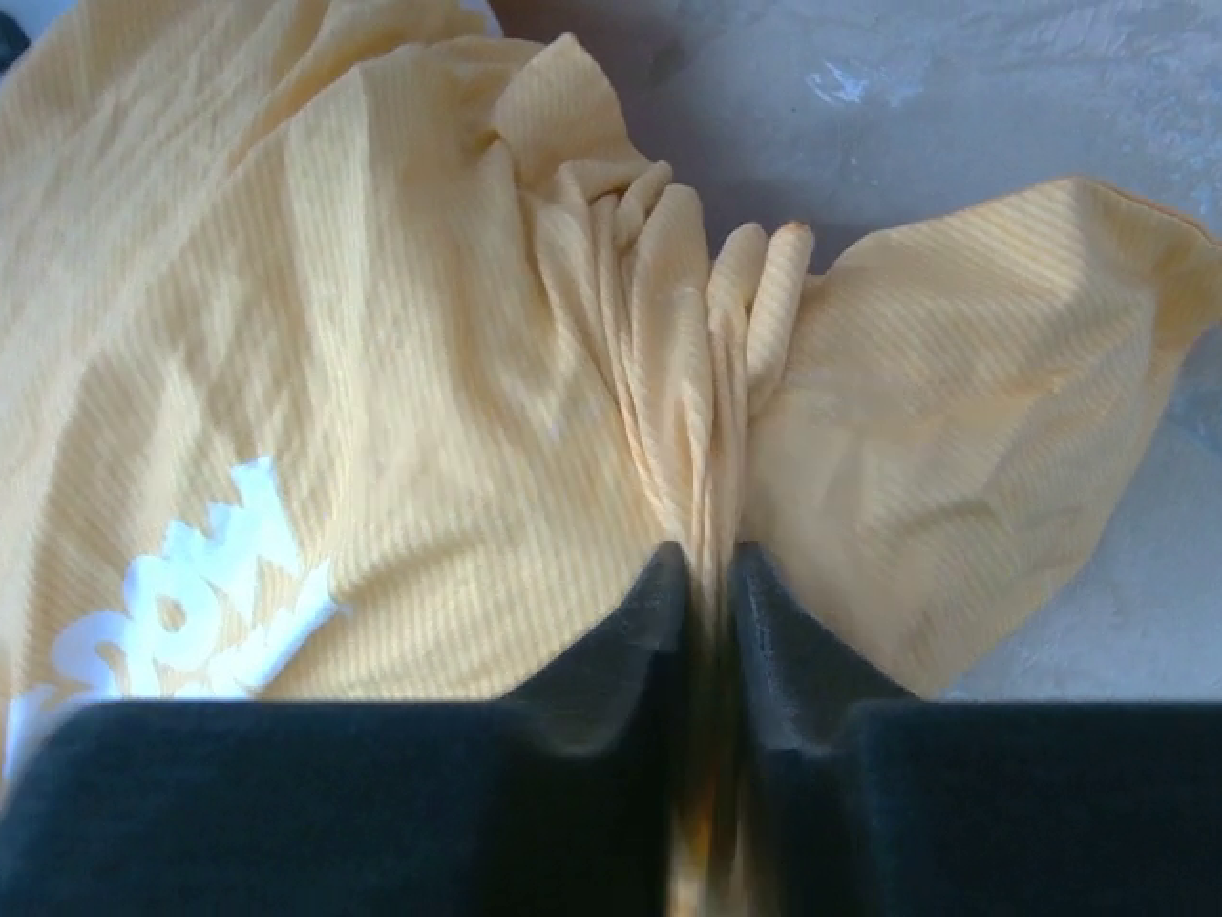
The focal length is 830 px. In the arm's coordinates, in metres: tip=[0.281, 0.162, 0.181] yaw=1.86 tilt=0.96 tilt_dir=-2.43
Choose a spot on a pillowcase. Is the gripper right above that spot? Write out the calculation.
Pillowcase: at (373, 383)
Going straight down, the gripper lands at: (959, 491)
Offset right in the picture ≈ -0.064 m
Offset up in the picture ≈ 0.033 m
Picture right, in the arm's axes = (cos(yaw), sin(yaw)) = (cos(1.86), sin(1.86)) = (-0.285, 0.958)
Picture up, in the arm's axes = (-sin(yaw), cos(yaw)) = (-0.958, -0.285)
Move = offset right · picture right + offset up · picture up = -0.064 · (-0.285, 0.958) + 0.033 · (-0.958, -0.285) = (-0.013, -0.071) m
Target = tip + move = (0.281, 0.162) + (-0.013, -0.071) = (0.268, 0.091) m
Length of the move = √((-0.013)² + (-0.071)²) = 0.072 m
Lined up (within 0.02 m)? 0.072 ≥ 0.02, so no
